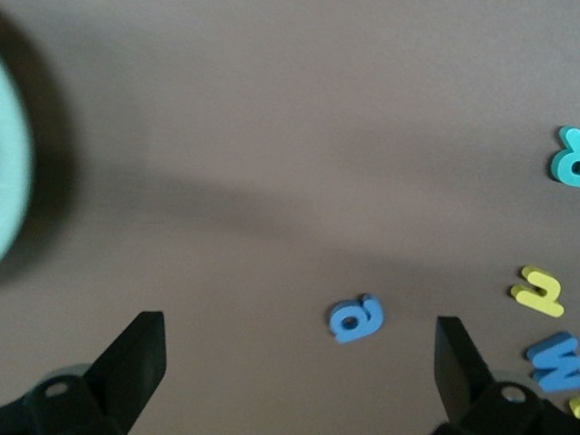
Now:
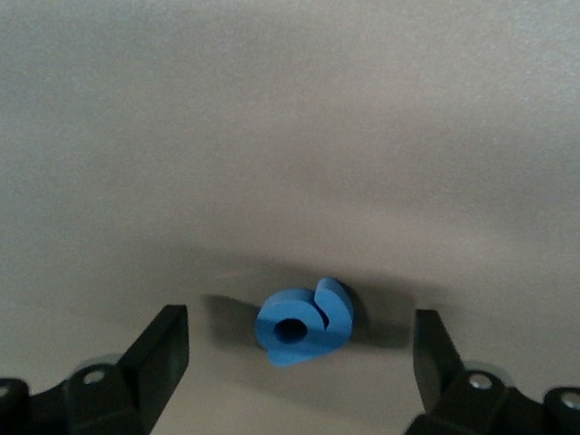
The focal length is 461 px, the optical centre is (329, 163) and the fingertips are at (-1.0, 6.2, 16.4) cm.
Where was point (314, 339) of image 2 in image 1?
[362, 327]
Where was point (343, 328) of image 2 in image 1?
[378, 320]
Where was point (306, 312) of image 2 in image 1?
[357, 312]
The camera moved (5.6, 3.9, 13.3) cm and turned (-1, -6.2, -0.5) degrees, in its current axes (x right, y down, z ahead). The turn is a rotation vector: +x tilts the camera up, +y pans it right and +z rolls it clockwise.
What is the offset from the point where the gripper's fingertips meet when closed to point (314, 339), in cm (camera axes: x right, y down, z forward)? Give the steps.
Same point in image 1: (362, 327)
Lens distortion: small
Without the rotation = (362, 327) rotated by (1, 6.2, 0.5) degrees = (411, 321)
Parallax in x = 411 − 314 = 97 px
Pixels from centre = 411 − 329 = 82 px
Depth = (focal length × move right − pixels from centre × move ahead) ÷ parallax = (461 × 5.6 − 82 × 13.3) ÷ 97 = (2581.6 − 1090.6) ÷ 97 = 1491 ÷ 97 = 15.4 cm
Right of the camera = (x − centre x) × depth ÷ focal length = (314 − 329) × 15.4 ÷ 461 = -0.5 cm
Down from the camera = (y − centre y) × depth ÷ focal length = (339 − 163) × 15.4 ÷ 461 = 5.9 cm
Offset = (right, down, depth) − fingertips = (-0.5, 5.9, 15.4) − (-1.0, 6.2, 16.4) = (0.5, -0.3, -1.0) cm
Between the fingers? yes
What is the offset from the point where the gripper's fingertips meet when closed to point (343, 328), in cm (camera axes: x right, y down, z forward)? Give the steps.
Same point in image 1: (378, 320)
Lens distortion: small
Without the rotation = (378, 320) rotated by (1, 6.2, 0.5) degrees = (427, 314)
Parallax in x = 427 − 343 = 84 px
Pixels from centre = 427 − 329 = 98 px
Depth = (focal length × move right − pixels from centre × move ahead) ÷ parallax = (461 × 5.6 − 98 × 13.3) ÷ 84 = (2581.6 − 1303.4) ÷ 84 = 1278.2 ÷ 84 = 15.2 cm
Right of the camera = (x − centre x) × depth ÷ focal length = (343 − 329) × 15.2 ÷ 461 = 0.5 cm
Down from the camera = (y − centre y) × depth ÷ focal length = (328 − 163) × 15.2 ÷ 461 = 5.4 cm
Offset = (right, down, depth) − fingertips = (0.5, 5.4, 15.2) − (-1.0, 6.2, 16.4) = (1.5, -0.8, -1.2) cm
Between the fingers? yes
